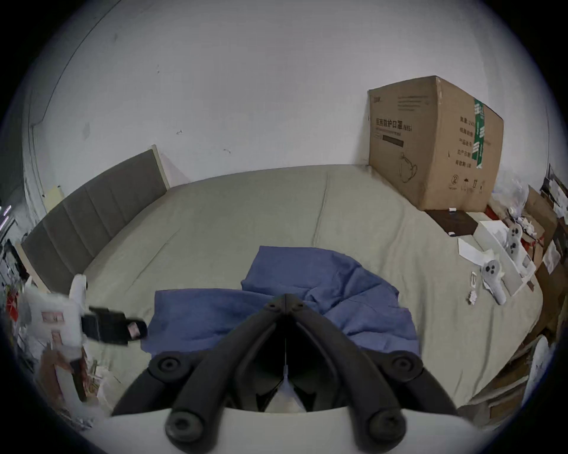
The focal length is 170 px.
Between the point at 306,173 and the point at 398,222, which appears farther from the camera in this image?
the point at 306,173

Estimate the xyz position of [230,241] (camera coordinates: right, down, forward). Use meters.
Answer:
(-0.152, 0.040, 0.466)

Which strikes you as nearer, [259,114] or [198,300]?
[198,300]

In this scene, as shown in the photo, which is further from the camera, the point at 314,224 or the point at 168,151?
the point at 168,151

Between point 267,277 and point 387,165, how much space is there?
0.795 m

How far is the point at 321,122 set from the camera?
2.822 feet

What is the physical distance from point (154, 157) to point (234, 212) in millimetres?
977

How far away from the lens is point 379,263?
0.338m

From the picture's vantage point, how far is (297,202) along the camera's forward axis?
612 millimetres

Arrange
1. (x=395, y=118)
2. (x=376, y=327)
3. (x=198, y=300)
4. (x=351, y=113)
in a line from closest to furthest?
(x=376, y=327), (x=198, y=300), (x=395, y=118), (x=351, y=113)

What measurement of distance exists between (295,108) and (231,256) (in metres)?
0.894

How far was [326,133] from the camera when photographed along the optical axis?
2.954ft

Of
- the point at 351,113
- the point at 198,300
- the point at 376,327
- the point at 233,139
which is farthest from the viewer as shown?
the point at 233,139

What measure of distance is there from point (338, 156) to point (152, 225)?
111.5 cm

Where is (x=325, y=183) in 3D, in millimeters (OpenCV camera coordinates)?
(189, -199, 733)

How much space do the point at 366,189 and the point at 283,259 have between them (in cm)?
49.8

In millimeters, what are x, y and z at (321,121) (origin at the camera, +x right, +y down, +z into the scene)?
(223, -634, 857)

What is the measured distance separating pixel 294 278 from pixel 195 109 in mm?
1159

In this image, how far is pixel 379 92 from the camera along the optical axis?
23.48 inches

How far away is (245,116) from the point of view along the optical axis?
0.858 meters

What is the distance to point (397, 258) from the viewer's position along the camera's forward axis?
339mm

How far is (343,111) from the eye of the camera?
80.6 centimetres

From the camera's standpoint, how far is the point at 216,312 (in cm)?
27.9
